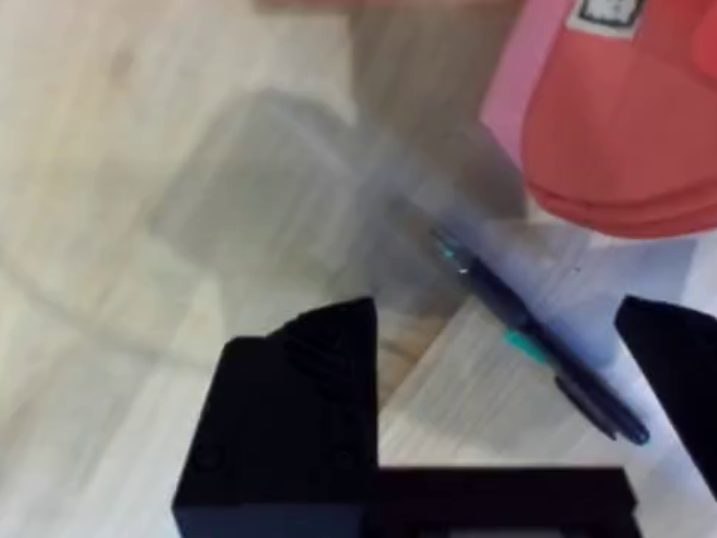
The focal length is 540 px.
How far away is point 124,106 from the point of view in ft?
0.587

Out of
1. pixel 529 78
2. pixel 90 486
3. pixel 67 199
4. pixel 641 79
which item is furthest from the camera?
pixel 90 486

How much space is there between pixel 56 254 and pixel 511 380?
18.6 cm

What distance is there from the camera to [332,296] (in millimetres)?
211

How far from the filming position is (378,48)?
0.579ft

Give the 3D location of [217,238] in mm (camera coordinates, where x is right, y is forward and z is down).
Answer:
(-51, 199, -11)

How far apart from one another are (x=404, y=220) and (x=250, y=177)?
0.057m

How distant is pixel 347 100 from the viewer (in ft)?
0.599

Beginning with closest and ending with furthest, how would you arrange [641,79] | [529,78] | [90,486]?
[641,79], [529,78], [90,486]

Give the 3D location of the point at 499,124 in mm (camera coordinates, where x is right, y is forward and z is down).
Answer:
(46, 178, -47)

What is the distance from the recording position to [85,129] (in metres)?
0.181

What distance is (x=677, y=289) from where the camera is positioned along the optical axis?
0.221 m

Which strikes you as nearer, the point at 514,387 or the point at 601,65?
the point at 601,65

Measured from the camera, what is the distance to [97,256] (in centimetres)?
19.9

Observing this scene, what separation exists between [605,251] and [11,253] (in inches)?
8.68

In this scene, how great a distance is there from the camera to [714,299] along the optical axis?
224 millimetres

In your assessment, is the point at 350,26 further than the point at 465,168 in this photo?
No

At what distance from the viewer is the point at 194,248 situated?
0.656 feet

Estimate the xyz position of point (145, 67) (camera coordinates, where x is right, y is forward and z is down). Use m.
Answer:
(-0.067, 0.175, -0.063)

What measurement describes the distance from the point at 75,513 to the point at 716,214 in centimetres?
27.1

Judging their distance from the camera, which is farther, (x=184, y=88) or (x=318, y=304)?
(x=318, y=304)

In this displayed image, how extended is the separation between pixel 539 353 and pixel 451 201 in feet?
0.250

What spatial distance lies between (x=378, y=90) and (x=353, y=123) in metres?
0.014
